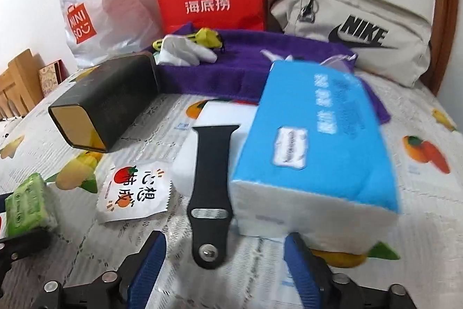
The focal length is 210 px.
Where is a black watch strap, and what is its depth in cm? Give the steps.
Position in the image: (212, 193)
Edges: (206, 269), (215, 125)
Size in pixels = √((215 − 206)² + (269 − 125)²) = 144 px
Physical size ≈ 9.3 cm
Distance from the camera = focal length × physical size ÷ size in pixels = 210 × 9.3 ÷ 144 = 13.6 cm
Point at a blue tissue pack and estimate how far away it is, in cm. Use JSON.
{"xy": [318, 152], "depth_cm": 9.7}
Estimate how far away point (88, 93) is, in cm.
15.9
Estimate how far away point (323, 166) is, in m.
0.09
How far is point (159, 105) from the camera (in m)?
0.24
